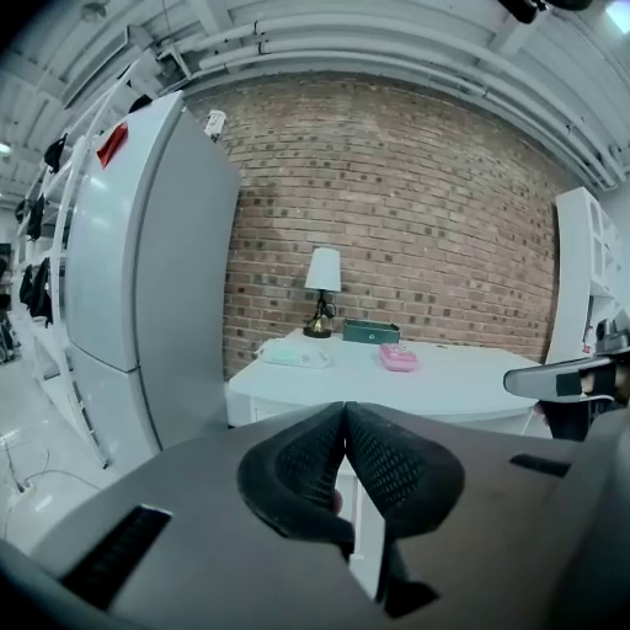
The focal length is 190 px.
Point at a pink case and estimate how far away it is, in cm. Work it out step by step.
Pixel: (396, 357)
Endpoints: (380, 358), (417, 358)
Span in pixels = 417 - 380 = 37 px
Physical span ≈ 11.1 cm
Depth = focal length * physical span / span in pixels = 190 * 11.1 / 37 = 57.0 cm
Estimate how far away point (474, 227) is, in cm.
92.0
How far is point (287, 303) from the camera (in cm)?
94.3
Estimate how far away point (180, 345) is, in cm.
57.4
